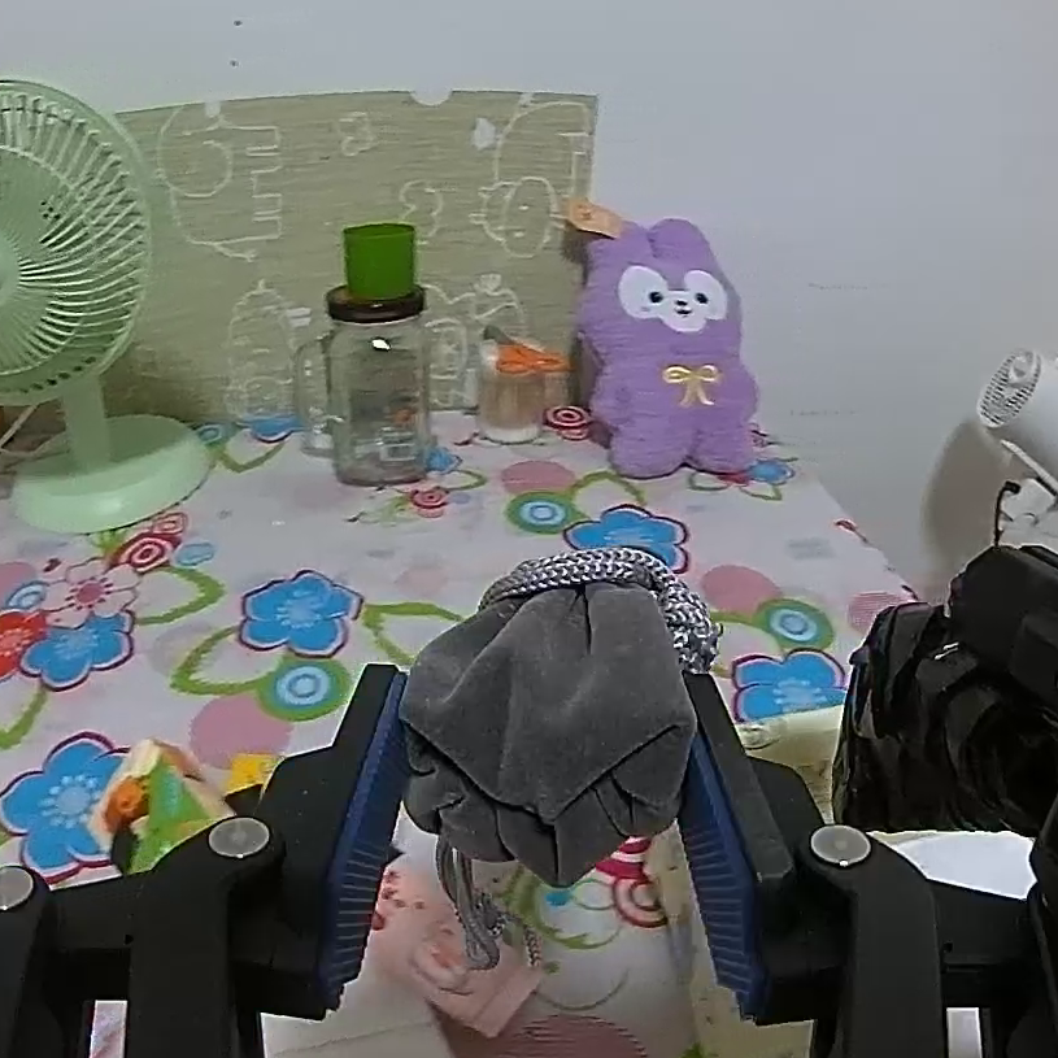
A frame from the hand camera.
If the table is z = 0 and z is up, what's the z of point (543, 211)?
About 17.5cm
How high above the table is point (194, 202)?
About 19.6cm
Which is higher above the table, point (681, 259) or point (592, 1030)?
Point (681, 259)
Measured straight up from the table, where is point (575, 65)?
About 30.3cm
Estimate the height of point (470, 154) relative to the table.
About 22.4cm
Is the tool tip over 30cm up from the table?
Nope
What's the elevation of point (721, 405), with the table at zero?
About 5.4cm
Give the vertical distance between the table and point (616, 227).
About 16.6cm
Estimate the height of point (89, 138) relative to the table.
About 27.0cm
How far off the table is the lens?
About 28.5cm
